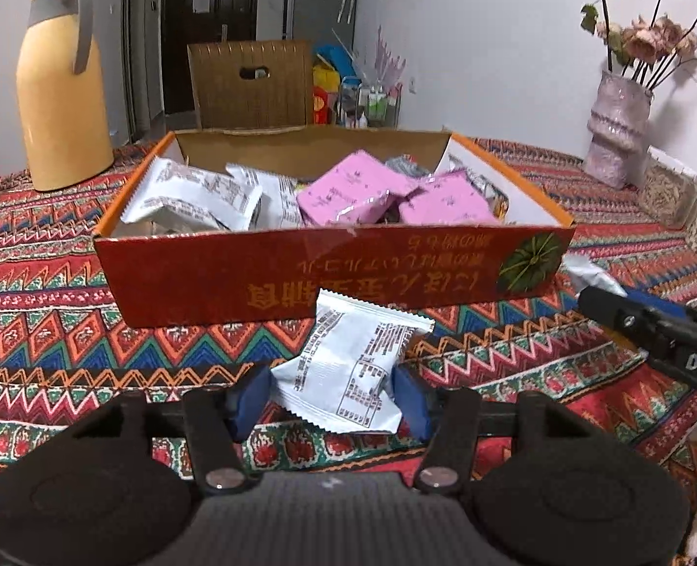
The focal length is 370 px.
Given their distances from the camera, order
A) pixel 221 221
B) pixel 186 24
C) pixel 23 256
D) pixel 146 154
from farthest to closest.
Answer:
pixel 186 24 > pixel 146 154 > pixel 23 256 > pixel 221 221

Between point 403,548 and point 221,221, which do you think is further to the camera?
point 221,221

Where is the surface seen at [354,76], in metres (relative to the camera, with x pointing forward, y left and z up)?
(2.260, -0.056, 1.433)

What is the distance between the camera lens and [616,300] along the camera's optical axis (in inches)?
5.79

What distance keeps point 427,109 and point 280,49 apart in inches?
34.80

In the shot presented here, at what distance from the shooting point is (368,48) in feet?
7.223

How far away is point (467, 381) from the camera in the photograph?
203 millimetres

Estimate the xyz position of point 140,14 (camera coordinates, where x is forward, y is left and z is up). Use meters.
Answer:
(2.483, 2.067, 2.727)

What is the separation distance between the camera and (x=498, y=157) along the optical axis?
1.980 ft

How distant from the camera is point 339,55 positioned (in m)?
2.225

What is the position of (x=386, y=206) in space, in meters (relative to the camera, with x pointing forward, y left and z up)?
(0.256, -0.027, 0.054)

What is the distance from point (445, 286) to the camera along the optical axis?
0.786 ft

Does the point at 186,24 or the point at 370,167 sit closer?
the point at 370,167

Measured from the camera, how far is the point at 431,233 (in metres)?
0.205

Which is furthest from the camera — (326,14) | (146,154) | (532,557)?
(326,14)

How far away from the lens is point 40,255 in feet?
0.848

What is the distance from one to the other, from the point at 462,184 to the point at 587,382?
17.2cm

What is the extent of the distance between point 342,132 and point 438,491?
14.93 inches

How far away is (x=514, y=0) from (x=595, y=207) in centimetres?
93.5

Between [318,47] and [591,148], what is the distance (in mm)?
2496

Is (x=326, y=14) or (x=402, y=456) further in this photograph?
(x=326, y=14)

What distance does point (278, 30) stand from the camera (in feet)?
11.885

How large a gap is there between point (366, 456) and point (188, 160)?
34.3 cm
